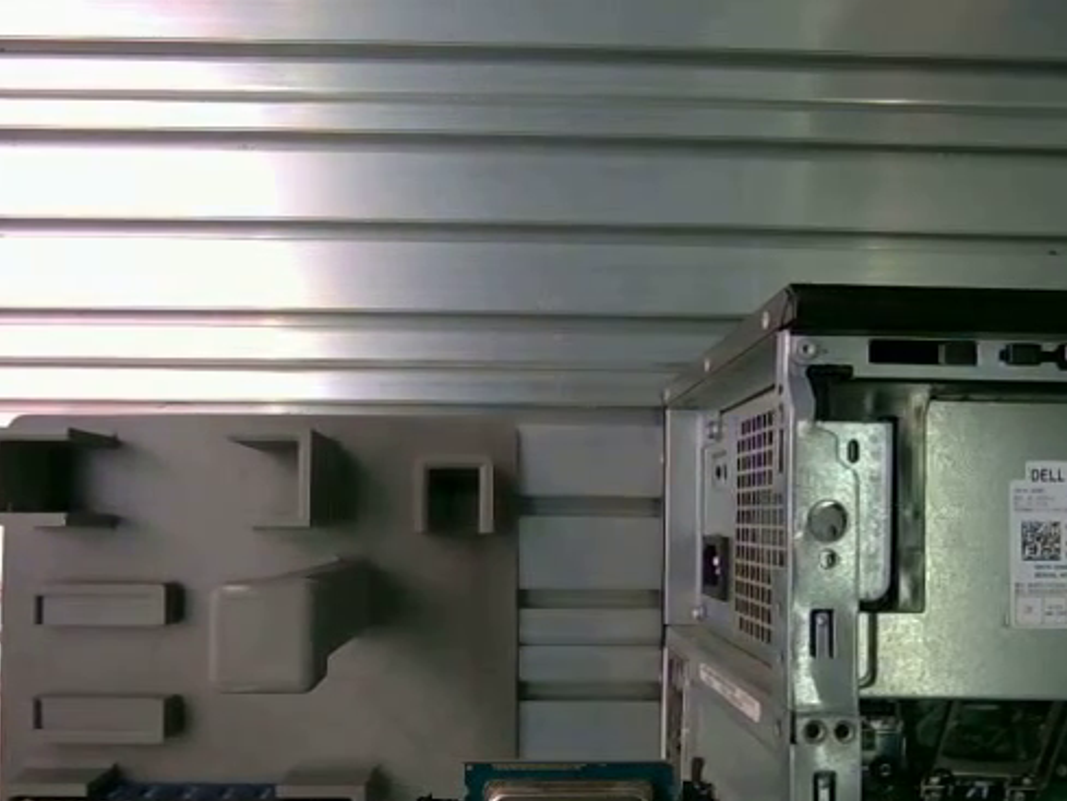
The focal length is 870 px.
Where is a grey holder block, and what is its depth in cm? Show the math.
Position in the image: (273, 627)
Edge pixels: (291, 575), (291, 692)
Apparent size = 692 - 575 = 117 px
Physical size ≈ 3.1 cm
Distance from the camera = focal length * physical size / apparent size = 870 * 3.1 / 117 = 23.1 cm
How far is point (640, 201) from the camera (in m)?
0.378
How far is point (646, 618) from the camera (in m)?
0.374
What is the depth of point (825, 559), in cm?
20.3
